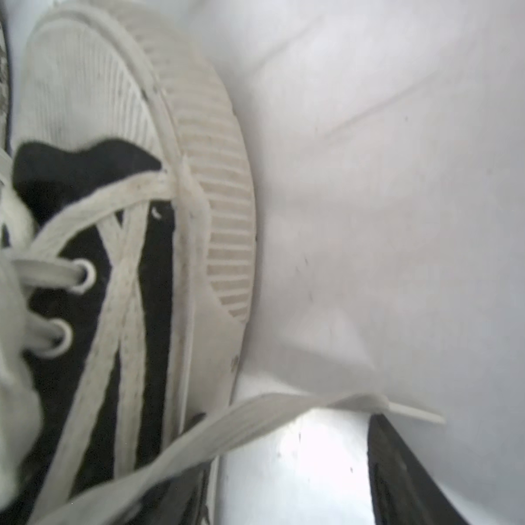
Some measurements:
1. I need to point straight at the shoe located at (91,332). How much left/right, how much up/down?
54 mm to the left and 36 mm up
